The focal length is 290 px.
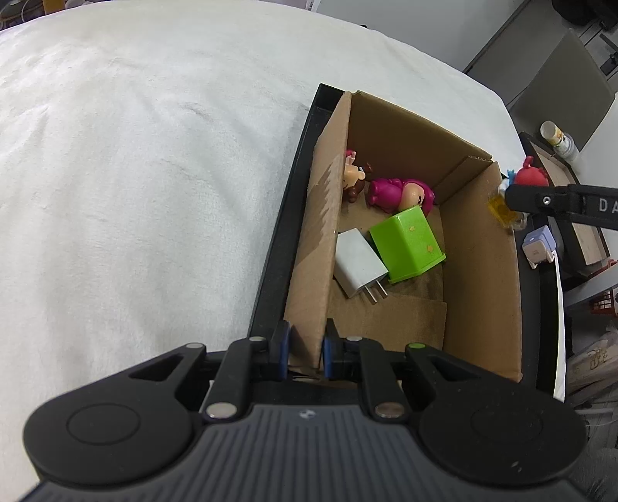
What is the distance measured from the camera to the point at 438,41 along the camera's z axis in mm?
1058

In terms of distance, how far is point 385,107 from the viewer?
18.5 centimetres

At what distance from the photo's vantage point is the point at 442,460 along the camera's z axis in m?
0.040

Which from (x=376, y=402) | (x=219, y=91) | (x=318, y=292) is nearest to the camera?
(x=376, y=402)

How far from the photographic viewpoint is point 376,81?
357mm

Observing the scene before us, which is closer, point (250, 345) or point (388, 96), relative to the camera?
point (250, 345)

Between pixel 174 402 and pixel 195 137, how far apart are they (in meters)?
0.244

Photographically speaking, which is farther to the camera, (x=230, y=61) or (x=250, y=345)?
(x=230, y=61)

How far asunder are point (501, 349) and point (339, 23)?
560 millimetres

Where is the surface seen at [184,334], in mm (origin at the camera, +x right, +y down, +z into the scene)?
(-84, 53, 183)

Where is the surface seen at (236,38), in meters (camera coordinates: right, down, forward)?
(-0.098, -0.314, 0.316)

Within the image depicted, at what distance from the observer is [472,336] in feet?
0.625

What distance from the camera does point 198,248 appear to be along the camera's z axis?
8.11 inches

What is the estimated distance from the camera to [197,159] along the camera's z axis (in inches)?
9.11

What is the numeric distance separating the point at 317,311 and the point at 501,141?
1.708ft

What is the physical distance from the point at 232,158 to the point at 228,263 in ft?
0.324

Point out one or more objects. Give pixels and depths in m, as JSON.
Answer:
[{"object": "small brown-haired doll", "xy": [353, 178], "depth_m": 0.224}, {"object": "white charger", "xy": [357, 261], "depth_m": 0.208}, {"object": "cardboard box", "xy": [483, 270], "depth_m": 0.200}, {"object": "magenta figurine", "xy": [398, 191], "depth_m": 0.238}, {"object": "black tray", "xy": [278, 232], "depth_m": 0.226}, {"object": "green cube-shaped block", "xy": [408, 243], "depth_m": 0.201}]

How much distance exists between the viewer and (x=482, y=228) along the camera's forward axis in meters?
0.209
